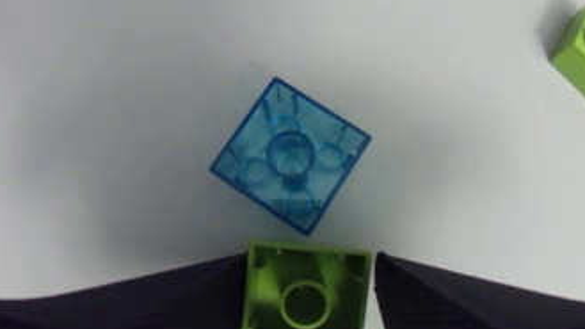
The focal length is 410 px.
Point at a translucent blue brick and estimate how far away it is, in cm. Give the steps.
Pixel: (288, 157)
Edge pixels: (242, 122), (338, 186)
Apparent size = √((338 - 242)² + (186 - 122)²) = 115 px
Real size ≈ 3.1 cm
Distance = focal length × real size / apparent size = 410 × 3.1 / 115 = 11.1 cm
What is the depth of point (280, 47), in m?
0.134
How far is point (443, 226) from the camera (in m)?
0.125
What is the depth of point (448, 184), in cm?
12.8
